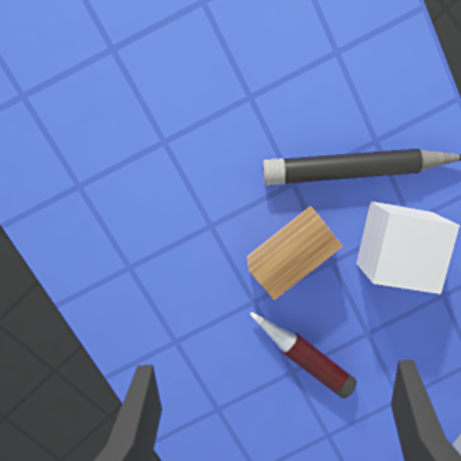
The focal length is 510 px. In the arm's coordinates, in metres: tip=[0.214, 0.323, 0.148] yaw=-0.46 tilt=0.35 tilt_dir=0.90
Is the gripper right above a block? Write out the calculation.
Block: pixel (292, 253)
Spot straight below the gripper: (253, 246)
Offset right in the image ≈ 0.021 m
Offset up in the image ≈ 0.004 m
Image right, in the arm's axes = (cos(yaw), sin(yaw)) = (cos(-0.46), sin(-0.46)) = (0.896, -0.444)
Image up, in the arm's axes = (-sin(yaw), cos(yaw)) = (0.444, 0.896)
Move = offset right * image right + offset up * image up = 0.021 * (0.896, -0.444) + 0.004 * (0.444, 0.896) = (0.021, -0.006) m
Target = tip + move = (0.214, 0.323) + (0.021, -0.006) = (0.235, 0.317) m
Distance to move = sqrt(0.021^2 + (-0.006)^2) = 0.022 m
Lined up (within 0.02 m)? 0.022 >= 0.02, so no
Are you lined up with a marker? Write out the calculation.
Marker: pixel (354, 165)
Spot straight below the gripper: (253, 246)
Offset right in the image ≈ 0.060 m
Offset up in the image ≈ 0.051 m
Image right, in the arm's axes = (cos(yaw), sin(yaw)) = (cos(-0.46), sin(-0.46)) = (0.896, -0.444)
Image up, in the arm's axes = (-sin(yaw), cos(yaw)) = (0.444, 0.896)
Move = offset right * image right + offset up * image up = 0.060 * (0.896, -0.444) + 0.051 * (0.444, 0.896) = (0.076, 0.019) m
Target = tip + move = (0.214, 0.323) + (0.076, 0.019) = (0.290, 0.342) m
Distance to move = sqrt(0.076^2 + 0.019^2) = 0.078 m
Lined up (within 0.02 m)? 0.078 >= 0.02, so no
